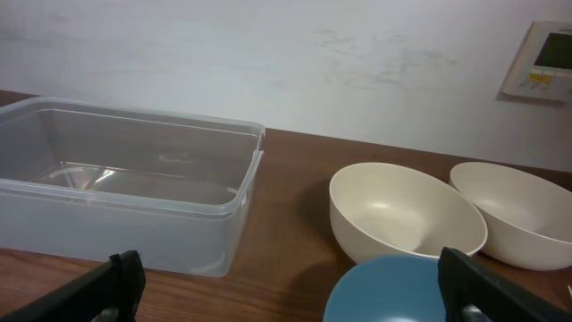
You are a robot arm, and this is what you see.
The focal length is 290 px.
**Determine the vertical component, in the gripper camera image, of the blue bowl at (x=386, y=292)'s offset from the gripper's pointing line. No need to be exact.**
down: 0.14 m

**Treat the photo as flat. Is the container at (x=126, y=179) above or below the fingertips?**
above

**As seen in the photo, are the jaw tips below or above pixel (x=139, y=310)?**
above

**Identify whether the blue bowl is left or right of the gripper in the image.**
right

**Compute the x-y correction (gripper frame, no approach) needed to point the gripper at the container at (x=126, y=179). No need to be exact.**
left: 0.23 m; down: 0.13 m

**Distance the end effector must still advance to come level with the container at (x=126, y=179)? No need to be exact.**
0.29 m

